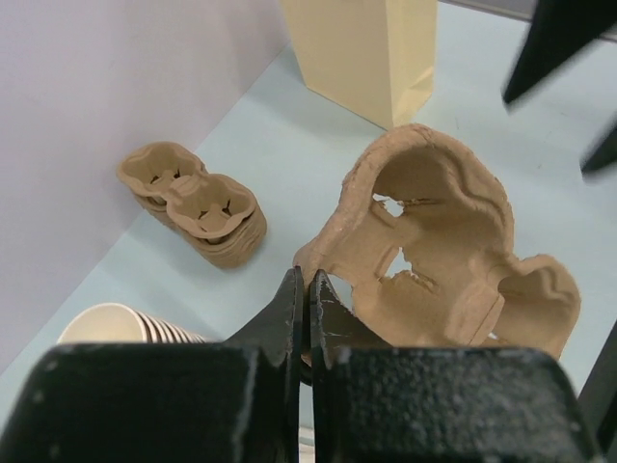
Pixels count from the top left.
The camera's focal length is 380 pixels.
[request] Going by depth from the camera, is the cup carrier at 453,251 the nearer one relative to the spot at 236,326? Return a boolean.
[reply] true
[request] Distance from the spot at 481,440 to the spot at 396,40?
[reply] ~54.0 cm
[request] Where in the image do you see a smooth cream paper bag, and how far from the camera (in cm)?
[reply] 371,54, 51.8 cm
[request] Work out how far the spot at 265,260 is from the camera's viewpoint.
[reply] ~59.2 cm
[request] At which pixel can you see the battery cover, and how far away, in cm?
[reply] not visible
